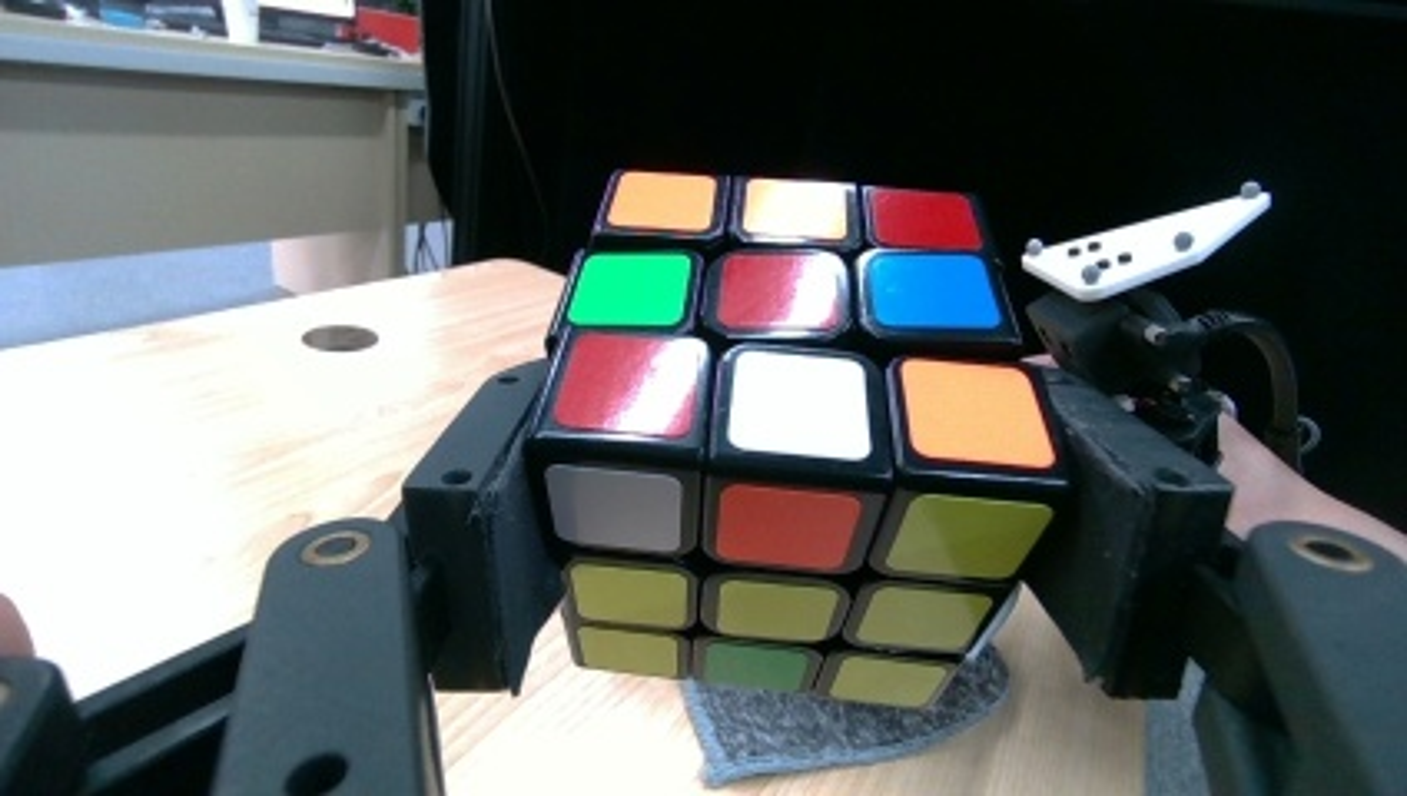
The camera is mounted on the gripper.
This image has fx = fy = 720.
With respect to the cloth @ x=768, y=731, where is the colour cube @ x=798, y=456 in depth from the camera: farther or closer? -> closer
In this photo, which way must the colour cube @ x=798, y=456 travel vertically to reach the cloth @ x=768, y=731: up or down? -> down
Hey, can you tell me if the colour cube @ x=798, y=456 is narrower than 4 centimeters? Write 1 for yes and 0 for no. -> 0
